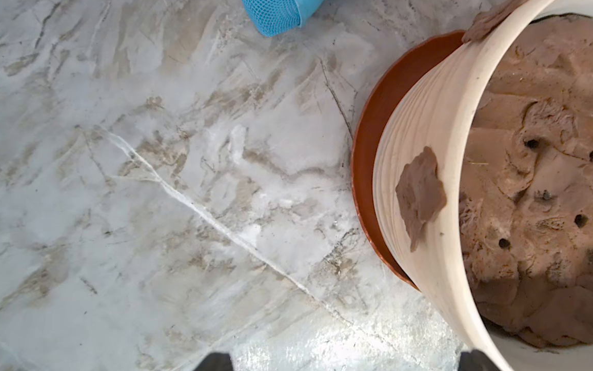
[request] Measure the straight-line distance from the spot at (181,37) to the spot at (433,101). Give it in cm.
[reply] 22.1
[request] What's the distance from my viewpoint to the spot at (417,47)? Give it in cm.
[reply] 28.2
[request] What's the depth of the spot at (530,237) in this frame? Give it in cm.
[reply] 19.1
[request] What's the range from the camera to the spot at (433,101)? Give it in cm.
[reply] 16.4
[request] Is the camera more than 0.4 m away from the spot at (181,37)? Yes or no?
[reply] no
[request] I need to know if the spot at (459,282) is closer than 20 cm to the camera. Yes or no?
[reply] yes
